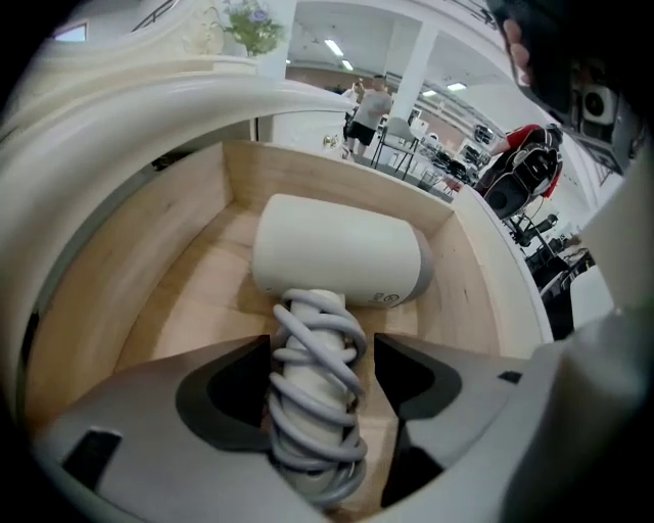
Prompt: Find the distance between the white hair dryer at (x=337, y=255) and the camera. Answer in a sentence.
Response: Measured from the camera, the white hair dryer at (x=337, y=255) is 3.1 inches away.

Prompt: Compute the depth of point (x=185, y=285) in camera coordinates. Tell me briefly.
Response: The camera is separated from point (x=185, y=285) by 4.3 inches.

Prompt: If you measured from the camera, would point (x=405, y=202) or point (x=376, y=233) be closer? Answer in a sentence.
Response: Between point (x=405, y=202) and point (x=376, y=233), the one more in the foreground is point (x=376, y=233).

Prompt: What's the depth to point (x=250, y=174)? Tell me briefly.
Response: From the lens, point (x=250, y=174) is about 5.9 inches away.

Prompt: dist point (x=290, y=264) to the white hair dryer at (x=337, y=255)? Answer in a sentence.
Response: The real-world distance between point (x=290, y=264) and the white hair dryer at (x=337, y=255) is approximately 1.0 inches.

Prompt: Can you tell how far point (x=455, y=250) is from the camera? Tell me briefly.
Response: The camera depth at point (x=455, y=250) is 4.6 inches.

